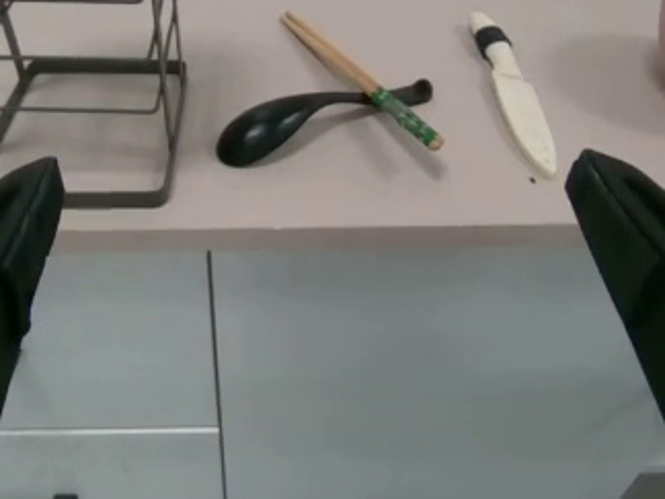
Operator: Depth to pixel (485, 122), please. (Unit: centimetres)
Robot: It's about 46.6 centimetres away.
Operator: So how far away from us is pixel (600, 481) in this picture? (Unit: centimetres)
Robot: Around 67.3 centimetres.
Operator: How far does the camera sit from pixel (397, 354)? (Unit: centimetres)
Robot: It's 48.7 centimetres away.
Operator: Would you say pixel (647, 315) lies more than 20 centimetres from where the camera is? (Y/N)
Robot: N
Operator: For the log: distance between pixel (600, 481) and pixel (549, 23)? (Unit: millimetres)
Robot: approx 431 millimetres
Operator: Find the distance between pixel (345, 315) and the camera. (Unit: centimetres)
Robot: Looks like 45.0 centimetres.
